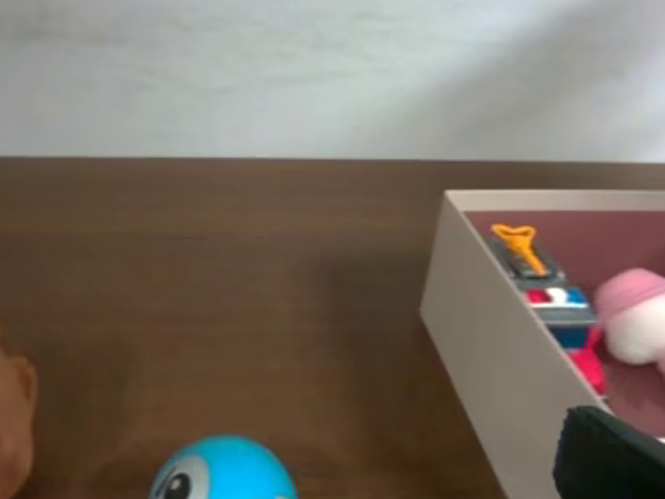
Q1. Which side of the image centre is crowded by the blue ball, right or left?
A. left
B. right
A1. A.

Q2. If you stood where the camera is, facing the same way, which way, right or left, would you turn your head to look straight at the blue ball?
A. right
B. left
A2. B.

